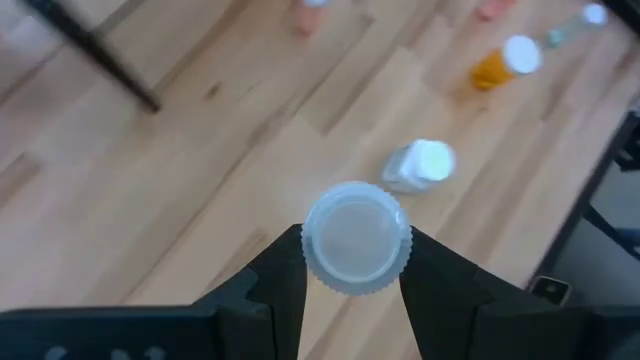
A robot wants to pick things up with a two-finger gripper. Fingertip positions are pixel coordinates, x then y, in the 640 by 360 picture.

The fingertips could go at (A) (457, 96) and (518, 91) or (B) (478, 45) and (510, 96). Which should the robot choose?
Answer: B

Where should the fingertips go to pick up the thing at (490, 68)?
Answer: [[490, 41], [515, 89]]

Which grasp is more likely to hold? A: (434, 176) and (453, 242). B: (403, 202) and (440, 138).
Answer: B

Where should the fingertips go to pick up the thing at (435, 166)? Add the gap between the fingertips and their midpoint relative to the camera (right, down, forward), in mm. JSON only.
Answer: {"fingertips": [[409, 133], [426, 200]], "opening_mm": 71, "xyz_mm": [97, -17, 332]}

